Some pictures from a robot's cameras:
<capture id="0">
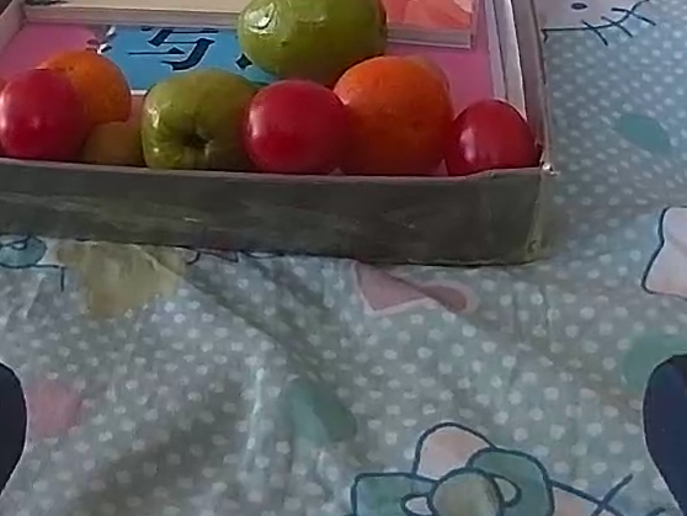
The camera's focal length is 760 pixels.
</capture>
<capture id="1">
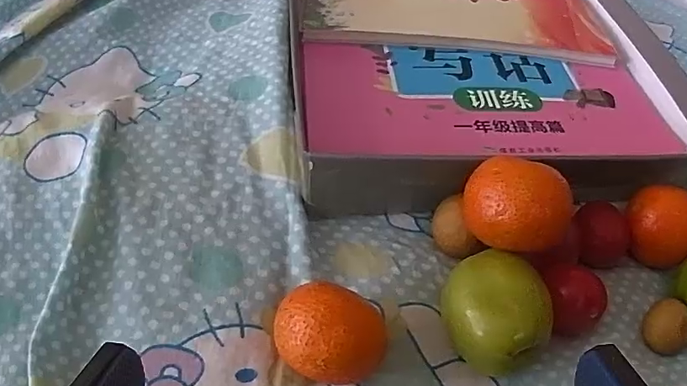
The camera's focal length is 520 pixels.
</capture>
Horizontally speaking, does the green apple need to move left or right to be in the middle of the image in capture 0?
Right
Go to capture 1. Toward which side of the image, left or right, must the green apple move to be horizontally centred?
Left
